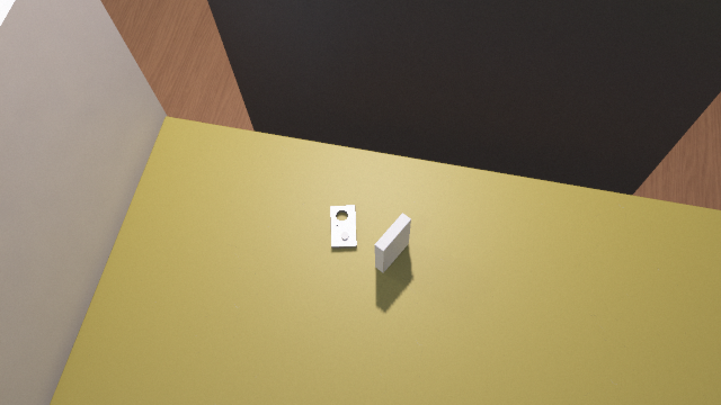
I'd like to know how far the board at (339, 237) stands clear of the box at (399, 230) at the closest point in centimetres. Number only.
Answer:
4.8
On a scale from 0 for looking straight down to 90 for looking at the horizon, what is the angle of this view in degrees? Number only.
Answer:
25
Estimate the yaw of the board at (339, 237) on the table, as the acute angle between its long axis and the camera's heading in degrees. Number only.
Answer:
2
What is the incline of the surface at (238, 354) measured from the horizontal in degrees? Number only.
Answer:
0
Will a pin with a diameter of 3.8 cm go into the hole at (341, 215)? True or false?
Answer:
False
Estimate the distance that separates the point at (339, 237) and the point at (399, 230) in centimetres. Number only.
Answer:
14.7
